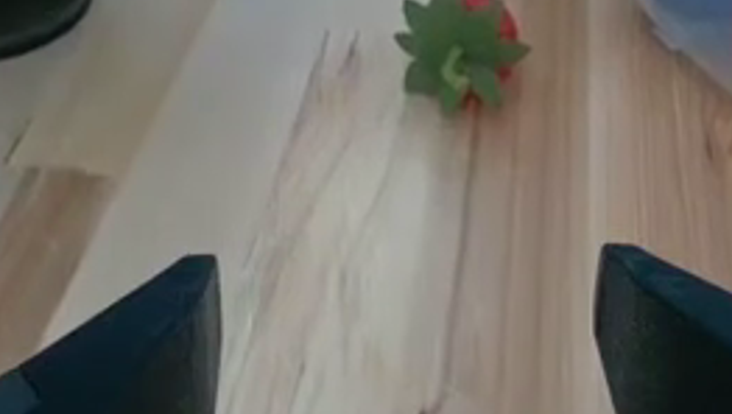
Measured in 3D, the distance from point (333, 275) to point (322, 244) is 1.1 centimetres.
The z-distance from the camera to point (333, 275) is 23.6 centimetres.
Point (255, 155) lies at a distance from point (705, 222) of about 12.6 centimetres.
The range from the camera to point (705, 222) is 24.6 centimetres.
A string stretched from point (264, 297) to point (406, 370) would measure 4.1 centimetres.
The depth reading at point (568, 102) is 27.9 centimetres.
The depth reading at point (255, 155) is 26.7 centimetres.
